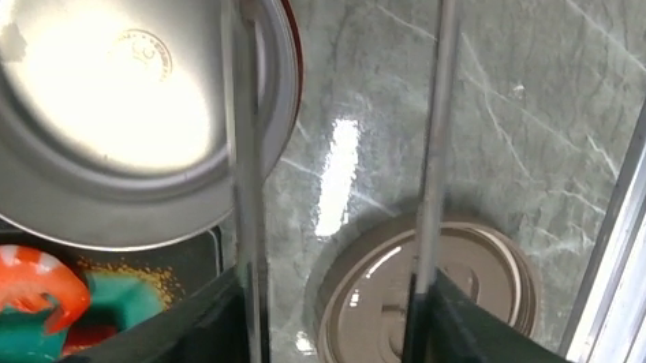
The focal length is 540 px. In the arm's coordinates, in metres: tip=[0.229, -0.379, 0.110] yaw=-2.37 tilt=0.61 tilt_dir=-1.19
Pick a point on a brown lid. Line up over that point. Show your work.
Brown lid: pixel (365, 291)
Going straight down, the gripper lands at: (294, 178)
Gap right in the image: about 0.031 m
Gap up in the image: about -0.057 m
Image right, in the arm's axes = (cos(yaw), sin(yaw)) = (cos(-2.37), sin(-2.37)) = (-0.717, -0.697)
Image up, in the arm's axes = (-sin(yaw), cos(yaw)) = (0.697, -0.717)
Move = gap right * image right + gap up * image up = 0.031 * (-0.717, -0.697) + (-0.057) * (0.697, -0.717) = (-0.062, 0.019) m
Target = tip + move = (0.229, -0.379) + (-0.062, 0.019) = (0.167, -0.360) m
Length of the move = sqrt((-0.062)^2 + 0.019^2) = 0.065 m
Lined up to begin with (within 0.02 m)? 0.065 >= 0.02, so no
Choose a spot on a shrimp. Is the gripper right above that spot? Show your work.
Shrimp: pixel (22, 277)
Going straight down, the gripper lands at: (294, 178)
Gap right in the image: about -0.105 m
Gap up in the image: about -0.023 m
Image right, in the arm's axes = (cos(yaw), sin(yaw)) = (cos(-2.37), sin(-2.37)) = (-0.717, -0.697)
Image up, in the arm's axes = (-sin(yaw), cos(yaw)) = (0.697, -0.717)
Move = gap right * image right + gap up * image up = -0.105 * (-0.717, -0.697) + (-0.023) * (0.697, -0.717) = (0.059, 0.090) m
Target = tip + move = (0.229, -0.379) + (0.059, 0.090) = (0.288, -0.289) m
Length of the move = sqrt(0.059^2 + 0.090^2) = 0.108 m
Lined up (within 0.02 m)? 0.108 >= 0.02, so no
